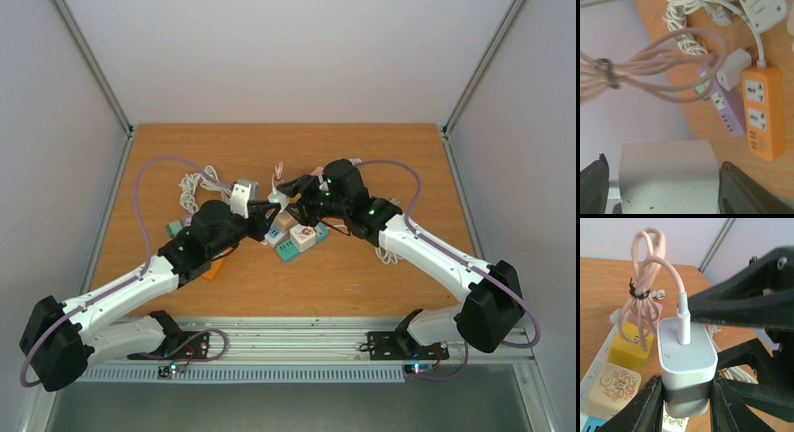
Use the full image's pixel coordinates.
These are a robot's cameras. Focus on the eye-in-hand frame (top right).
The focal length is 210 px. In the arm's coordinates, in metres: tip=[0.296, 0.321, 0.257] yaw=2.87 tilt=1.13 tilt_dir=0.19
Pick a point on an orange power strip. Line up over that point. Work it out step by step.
Orange power strip: at (764, 114)
Spot straight below the gripper: (663, 172)
Offset right in the image ≈ -0.063 m (measured in the arm's xy plane; from this camera angle, the point appears right of the landing spot)
Offset up in the image ≈ -0.161 m (measured in the arm's xy plane; from this camera angle, the point appears above the landing spot)
Image right, in the arm's axes = (cos(yaw), sin(yaw)) = (cos(2.87), sin(2.87)) = (-0.963, 0.268)
Image up, in the arm's axes = (-sin(yaw), cos(yaw)) = (-0.268, -0.963)
Move = offset right × image right + offset up × image up = -0.063 × (-0.963, 0.268) + (-0.161) × (-0.268, -0.963) = (0.104, 0.138) m
Target = tip + move = (0.296, 0.321) + (0.104, 0.138) = (0.400, 0.459) m
Distance to move = √(0.104² + 0.138²) = 0.173 m
Lined up before moving (within 0.02 m)? 0.173 ≥ 0.02, so no
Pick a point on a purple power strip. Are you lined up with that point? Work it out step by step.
Purple power strip: at (726, 108)
Spot straight below the gripper: (663, 172)
Offset right in the image ≈ -0.129 m (measured in the arm's xy plane; from this camera angle, the point appears right of the landing spot)
Offset up in the image ≈ -0.221 m (measured in the arm's xy plane; from this camera angle, the point appears above the landing spot)
Image right, in the arm's axes = (cos(yaw), sin(yaw)) = (cos(2.87), sin(2.87)) = (-0.963, 0.268)
Image up, in the arm's axes = (-sin(yaw), cos(yaw)) = (-0.268, -0.963)
Move = offset right × image right + offset up × image up = -0.129 × (-0.963, 0.268) + (-0.221) × (-0.268, -0.963) = (0.183, 0.178) m
Target = tip + move = (0.296, 0.321) + (0.183, 0.178) = (0.479, 0.499) m
Distance to move = √(0.183² + 0.178²) = 0.255 m
Lined up (within 0.02 m)? 0.255 ≥ 0.02, so no
